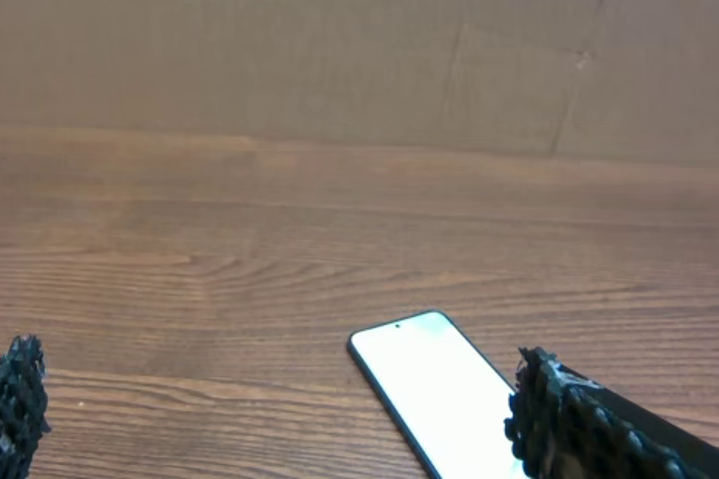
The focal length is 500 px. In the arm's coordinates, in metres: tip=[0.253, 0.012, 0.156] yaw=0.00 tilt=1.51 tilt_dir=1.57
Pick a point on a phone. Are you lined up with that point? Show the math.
Phone: at (444, 391)
Where the gripper would land if lowered straight down: below the image
Gap right in the image ≈ 0.102 m
Gap up in the image ≈ 0.131 m
Image right, in the arm's axes = (cos(yaw), sin(yaw)) = (cos(0.00), sin(0.00)) = (1.000, 0.000)
Image up, in the arm's axes = (-sin(yaw), cos(yaw)) = (0.000, 1.000)
Move = gap right · image right + gap up · image up = 0.102 · (1.000, 0.000) + 0.131 · (0.000, 1.000) = (0.102, 0.131) m
New position = tip + move = (0.253, 0.012) + (0.102, 0.131) = (0.355, 0.143) m
Length of the move = √(0.102² + 0.131²) = 0.166 m
Lined up (within 0.02 m)? 0.166 ≥ 0.02, so no
